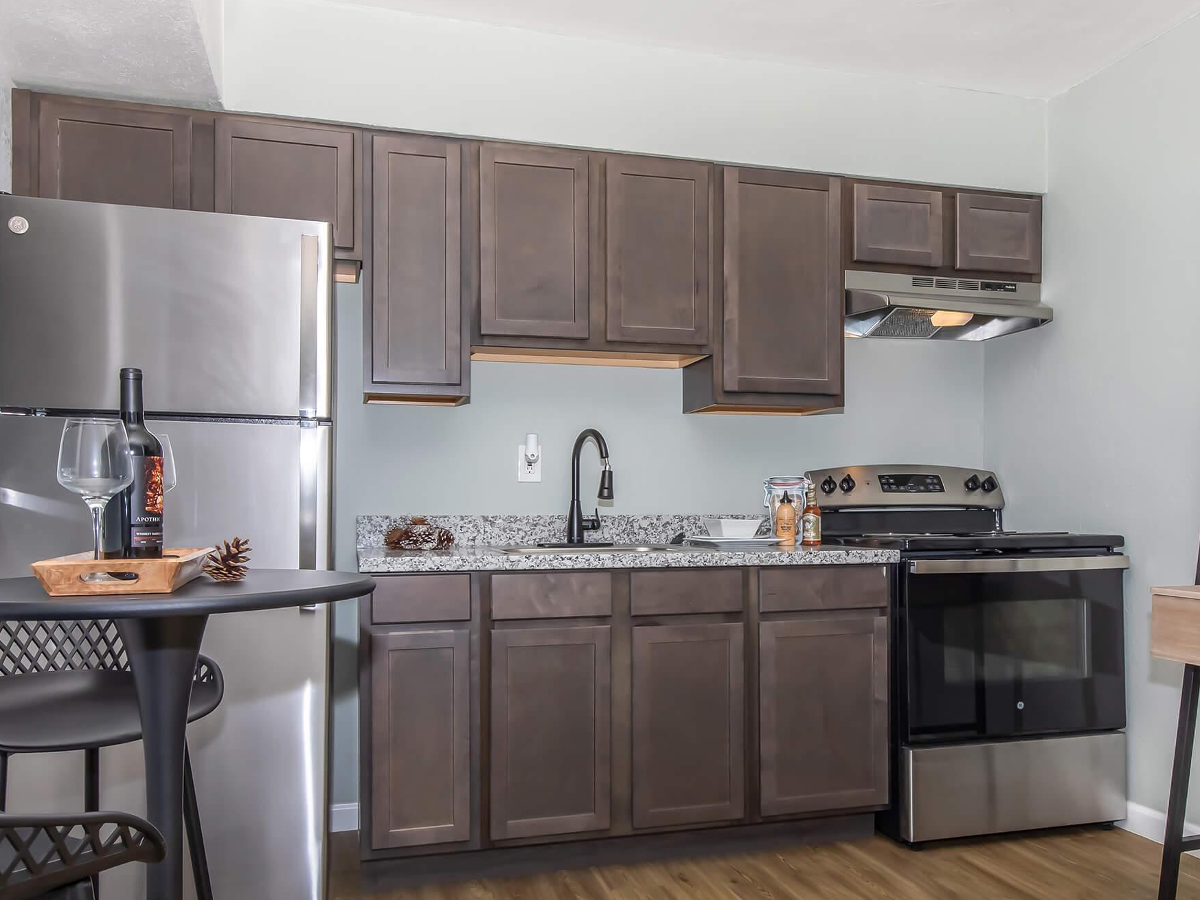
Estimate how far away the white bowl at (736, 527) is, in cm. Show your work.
Endpoints: (702, 521), (763, 523)
Physical span ≈ 20.4 cm
Apparent span = sqrt((763 - 702)^2 + (523 - 521)^2) = 61 px
Focal length ≈ 1040 px
Distance from the camera = focal length * physical span / apparent span = 1040 * 20.4 / 61 = 347.8 cm
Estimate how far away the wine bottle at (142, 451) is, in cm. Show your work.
Endpoints: (141, 370), (144, 557)
Physical span ≈ 28.6 cm
Apparent span = sqrt((144 - 141)^2 + (557 - 370)^2) = 187 px
Distance from the camera = focal length * physical span / apparent span = 1040 * 28.6 / 187 = 159.1 cm
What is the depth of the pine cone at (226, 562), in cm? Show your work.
Endpoints: (206, 559), (249, 559)
Physical span ≈ 6.6 cm
Apparent span = 249 - 206 = 43 px
Distance from the camera = focal length * physical span / apparent span = 1040 * 6.6 / 43 = 159.6 cm
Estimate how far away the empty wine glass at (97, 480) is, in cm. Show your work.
Endpoints: (97, 418), (97, 559)
Physical span ≈ 20.4 cm
Apparent span = 559 - 418 = 141 px
Distance from the camera = focal length * physical span / apparent span = 1040 * 20.4 / 141 = 150.5 cm
